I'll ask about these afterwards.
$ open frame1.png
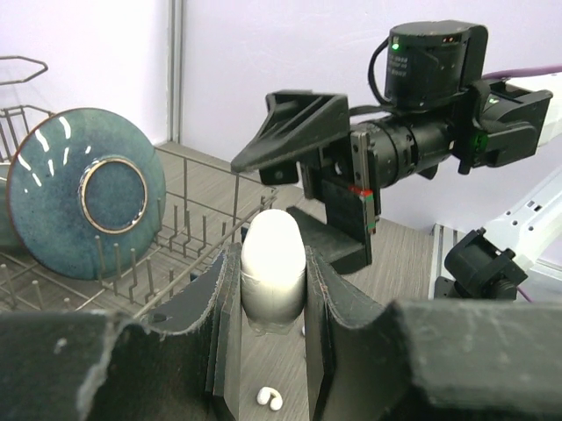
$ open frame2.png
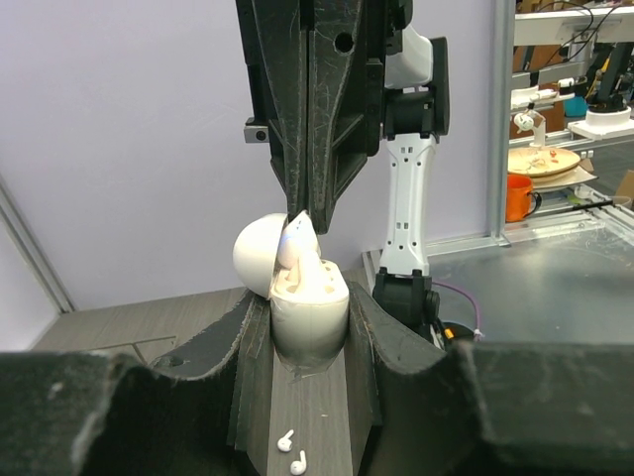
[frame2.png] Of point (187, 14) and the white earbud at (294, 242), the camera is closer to the white earbud at (294, 242).
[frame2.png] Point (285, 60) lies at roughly 16.3 cm from the camera.
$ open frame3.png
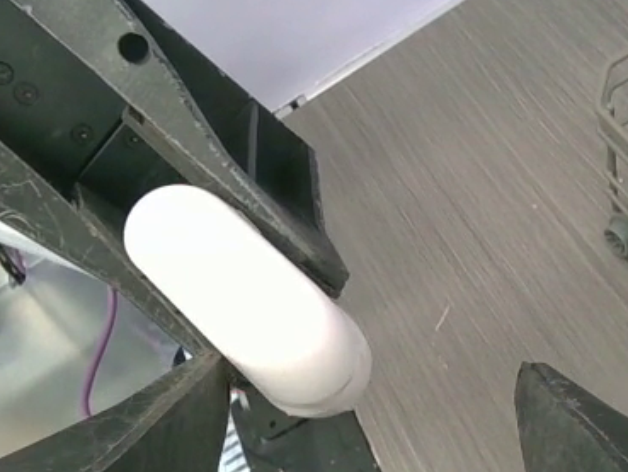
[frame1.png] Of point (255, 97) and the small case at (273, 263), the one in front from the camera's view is the small case at (273, 263).
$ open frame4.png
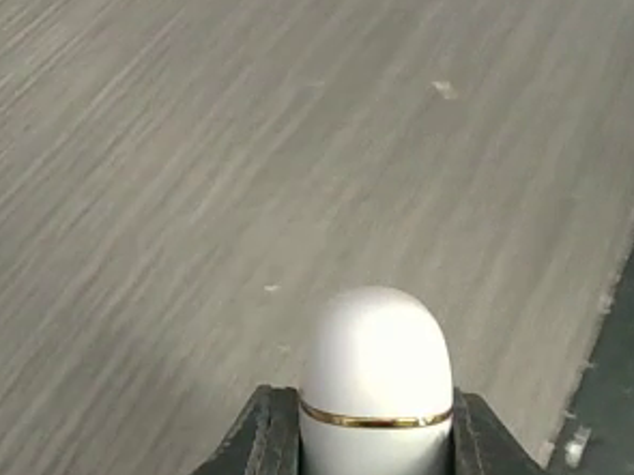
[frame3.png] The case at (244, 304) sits 14.1 cm from the camera.
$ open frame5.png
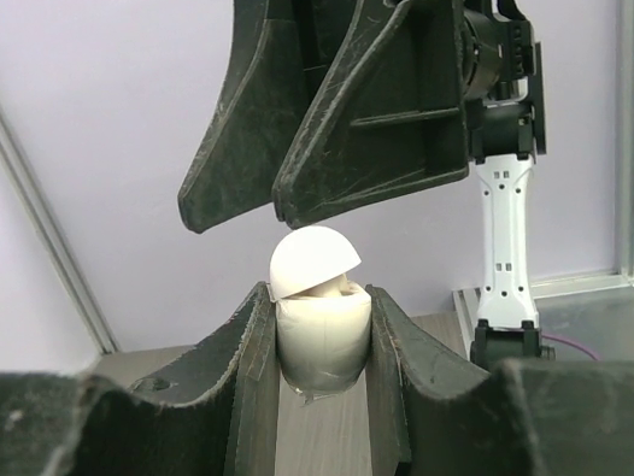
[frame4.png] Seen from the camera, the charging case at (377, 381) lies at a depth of 11.5 cm.
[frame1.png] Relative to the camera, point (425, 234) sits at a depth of 74.6 cm.
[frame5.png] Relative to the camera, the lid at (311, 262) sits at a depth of 11.2 cm.
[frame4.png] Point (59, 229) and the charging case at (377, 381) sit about 13.9 cm from each other.
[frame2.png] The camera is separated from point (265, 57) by 16.5 cm.
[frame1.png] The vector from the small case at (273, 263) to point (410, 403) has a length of 8.5 cm.
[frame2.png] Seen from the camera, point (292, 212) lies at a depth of 15.7 cm.
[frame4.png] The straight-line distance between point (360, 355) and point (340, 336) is 0.5 cm.
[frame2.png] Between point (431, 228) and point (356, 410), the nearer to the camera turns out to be point (356, 410).
